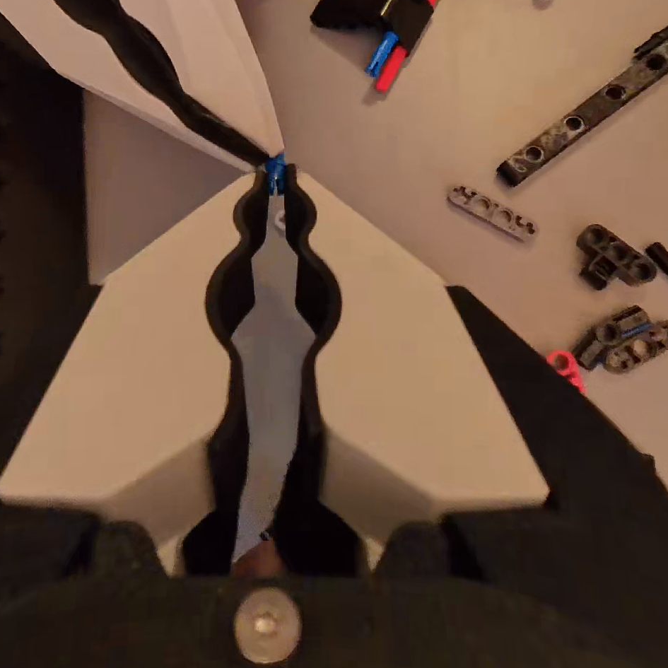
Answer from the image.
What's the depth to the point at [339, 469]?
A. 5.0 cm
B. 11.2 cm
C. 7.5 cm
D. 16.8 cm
C

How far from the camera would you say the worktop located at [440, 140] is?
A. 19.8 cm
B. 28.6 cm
A

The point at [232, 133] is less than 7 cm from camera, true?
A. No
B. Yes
A

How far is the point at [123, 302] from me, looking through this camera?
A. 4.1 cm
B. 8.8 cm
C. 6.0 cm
B

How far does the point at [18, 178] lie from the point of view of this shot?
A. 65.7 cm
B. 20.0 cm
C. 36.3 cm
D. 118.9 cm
B

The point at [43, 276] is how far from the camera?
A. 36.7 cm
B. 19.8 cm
B

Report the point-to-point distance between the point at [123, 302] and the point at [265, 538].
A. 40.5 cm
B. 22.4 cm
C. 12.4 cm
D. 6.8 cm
C

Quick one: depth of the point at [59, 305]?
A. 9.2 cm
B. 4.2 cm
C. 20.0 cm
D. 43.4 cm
C

